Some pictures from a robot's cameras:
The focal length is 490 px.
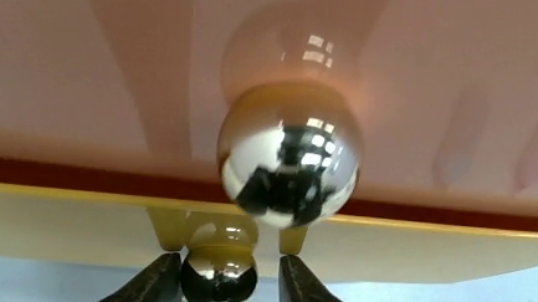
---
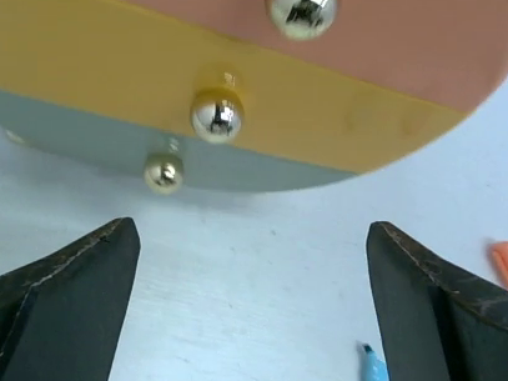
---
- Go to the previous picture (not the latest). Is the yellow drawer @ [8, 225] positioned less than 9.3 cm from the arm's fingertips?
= Yep.
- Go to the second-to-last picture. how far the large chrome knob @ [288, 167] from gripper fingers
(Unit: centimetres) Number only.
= 8.0
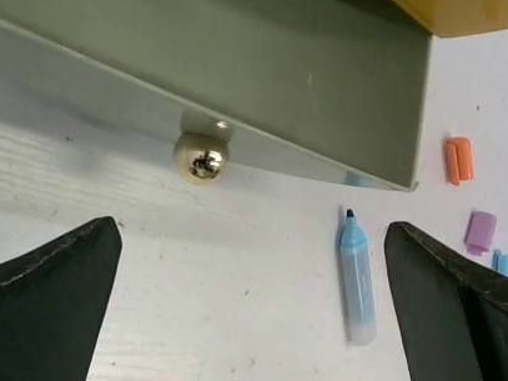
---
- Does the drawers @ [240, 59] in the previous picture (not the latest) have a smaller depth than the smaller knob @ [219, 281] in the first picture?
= Nope.
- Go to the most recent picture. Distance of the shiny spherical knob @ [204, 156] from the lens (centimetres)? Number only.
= 19.3
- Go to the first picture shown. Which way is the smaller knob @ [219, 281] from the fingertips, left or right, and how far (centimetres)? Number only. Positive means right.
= -0.2
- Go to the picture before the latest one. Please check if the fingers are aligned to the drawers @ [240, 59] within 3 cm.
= Yep.
